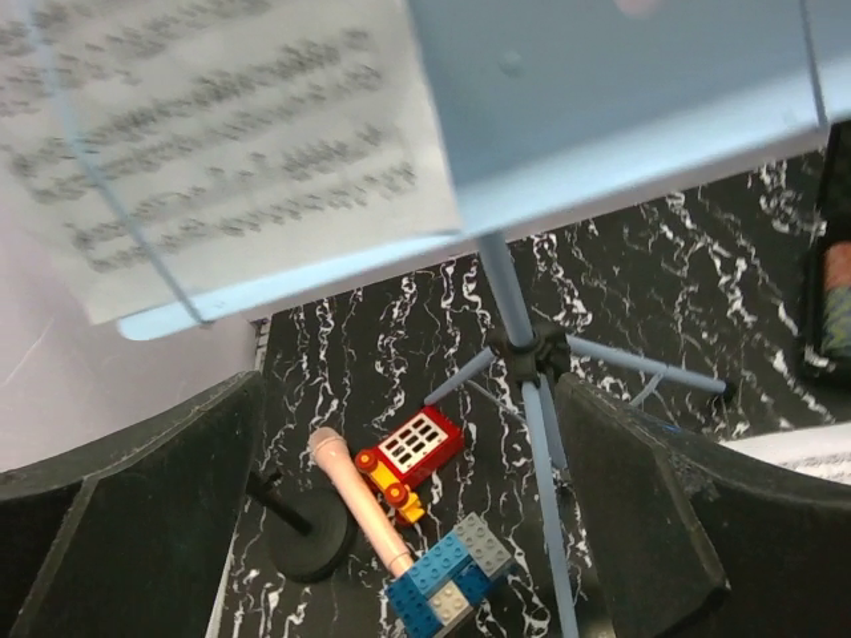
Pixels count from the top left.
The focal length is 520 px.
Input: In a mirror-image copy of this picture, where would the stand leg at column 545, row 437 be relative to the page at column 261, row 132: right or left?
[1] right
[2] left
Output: 2
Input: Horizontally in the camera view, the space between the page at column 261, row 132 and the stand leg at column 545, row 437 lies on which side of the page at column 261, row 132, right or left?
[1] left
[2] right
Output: 2
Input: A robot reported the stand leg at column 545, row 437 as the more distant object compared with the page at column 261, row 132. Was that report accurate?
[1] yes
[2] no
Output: 1
